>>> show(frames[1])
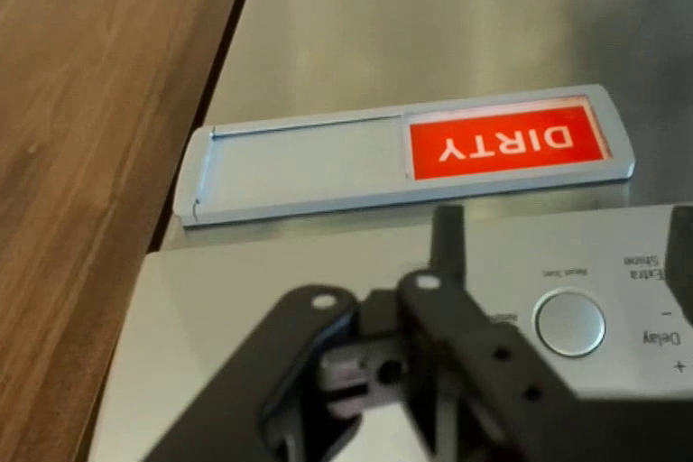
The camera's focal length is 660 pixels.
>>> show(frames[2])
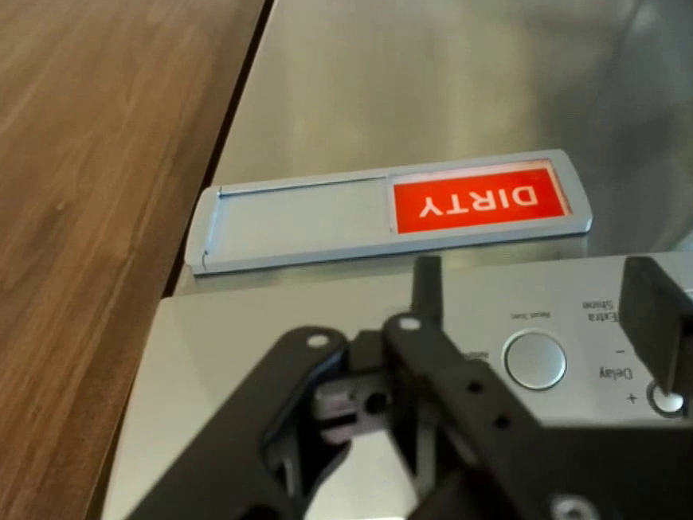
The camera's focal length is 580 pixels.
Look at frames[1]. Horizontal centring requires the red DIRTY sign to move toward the left.
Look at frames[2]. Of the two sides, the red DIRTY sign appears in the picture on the right.
